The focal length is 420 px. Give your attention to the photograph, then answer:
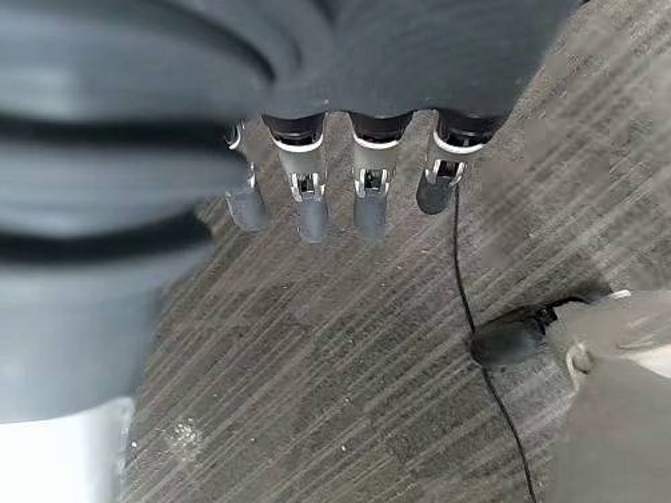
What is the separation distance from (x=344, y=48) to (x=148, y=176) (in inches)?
1.56

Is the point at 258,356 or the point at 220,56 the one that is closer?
the point at 220,56

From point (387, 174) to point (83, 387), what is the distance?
0.136 metres

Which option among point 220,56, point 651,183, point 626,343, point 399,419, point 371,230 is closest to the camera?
point 220,56

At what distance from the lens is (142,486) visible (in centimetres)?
81.9

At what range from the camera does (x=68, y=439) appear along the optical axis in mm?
62

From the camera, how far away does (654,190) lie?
0.497 metres

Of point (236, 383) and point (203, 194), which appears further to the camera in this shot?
point (236, 383)

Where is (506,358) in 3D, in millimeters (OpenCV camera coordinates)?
(226, 143, 551)

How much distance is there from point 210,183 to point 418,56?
46mm

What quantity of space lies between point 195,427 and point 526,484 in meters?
0.564

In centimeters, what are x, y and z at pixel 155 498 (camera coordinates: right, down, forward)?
(-36.5, 49.9, 80.7)

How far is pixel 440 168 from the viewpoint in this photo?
169 mm

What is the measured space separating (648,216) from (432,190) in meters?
0.451

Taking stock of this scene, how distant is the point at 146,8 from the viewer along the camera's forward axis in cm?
4.8

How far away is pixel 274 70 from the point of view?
7.2 centimetres

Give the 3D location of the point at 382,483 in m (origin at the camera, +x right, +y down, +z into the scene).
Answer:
(0.072, 0.362, 0.626)

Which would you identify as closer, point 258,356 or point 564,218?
point 564,218

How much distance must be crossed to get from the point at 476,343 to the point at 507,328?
1.82 inches

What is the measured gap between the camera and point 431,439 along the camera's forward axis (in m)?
0.597

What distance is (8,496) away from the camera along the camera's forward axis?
0.060 meters

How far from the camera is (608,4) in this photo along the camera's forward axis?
0.511 meters

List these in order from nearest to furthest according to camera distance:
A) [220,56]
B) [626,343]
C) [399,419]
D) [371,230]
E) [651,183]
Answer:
1. [220,56]
2. [371,230]
3. [626,343]
4. [651,183]
5. [399,419]
